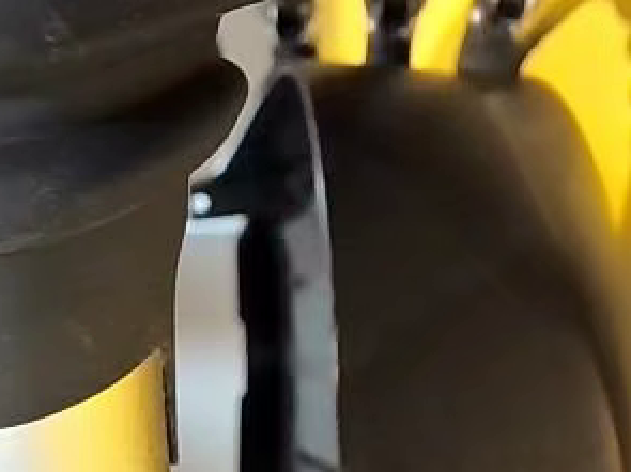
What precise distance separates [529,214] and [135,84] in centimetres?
10.1

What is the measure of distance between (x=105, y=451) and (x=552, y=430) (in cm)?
8.5

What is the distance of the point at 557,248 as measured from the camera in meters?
0.138

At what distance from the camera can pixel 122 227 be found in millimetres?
66

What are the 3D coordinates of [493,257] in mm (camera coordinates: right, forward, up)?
(36, 134, -4)

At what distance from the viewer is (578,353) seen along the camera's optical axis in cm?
13.4

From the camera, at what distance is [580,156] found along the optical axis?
13.0 centimetres

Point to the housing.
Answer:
(469, 372)

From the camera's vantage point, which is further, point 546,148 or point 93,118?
point 546,148

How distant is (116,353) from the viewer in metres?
0.077

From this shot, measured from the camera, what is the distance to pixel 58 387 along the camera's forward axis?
73mm

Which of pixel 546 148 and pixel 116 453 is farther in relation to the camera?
pixel 546 148

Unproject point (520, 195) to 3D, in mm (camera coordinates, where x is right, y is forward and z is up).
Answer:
(43, 137, 9)

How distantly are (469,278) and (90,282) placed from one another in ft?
0.277

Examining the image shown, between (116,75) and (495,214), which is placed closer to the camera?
(116,75)

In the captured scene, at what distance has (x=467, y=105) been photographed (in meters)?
0.119

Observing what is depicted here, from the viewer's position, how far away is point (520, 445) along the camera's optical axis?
12.6cm

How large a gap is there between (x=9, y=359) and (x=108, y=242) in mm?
16
